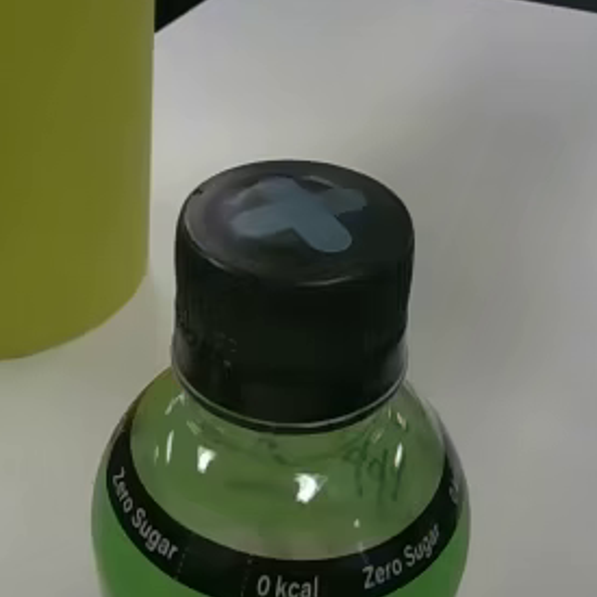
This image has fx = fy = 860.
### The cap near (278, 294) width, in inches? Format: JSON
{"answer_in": 1.1}

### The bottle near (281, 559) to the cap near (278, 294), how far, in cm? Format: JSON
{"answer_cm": 3.8}

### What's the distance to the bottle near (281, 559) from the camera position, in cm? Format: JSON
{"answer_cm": 11.6}

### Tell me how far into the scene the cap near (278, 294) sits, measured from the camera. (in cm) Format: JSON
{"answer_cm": 9.8}

